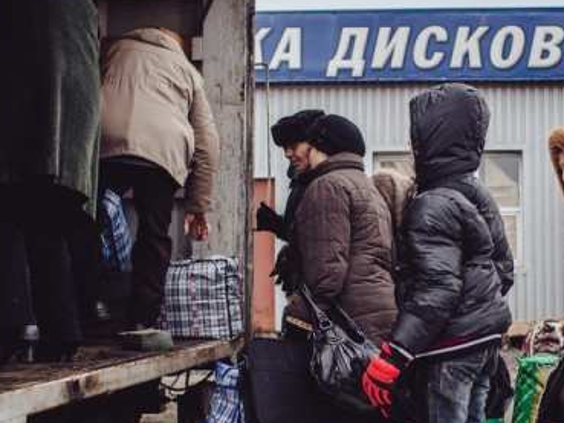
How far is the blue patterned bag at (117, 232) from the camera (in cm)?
416.4
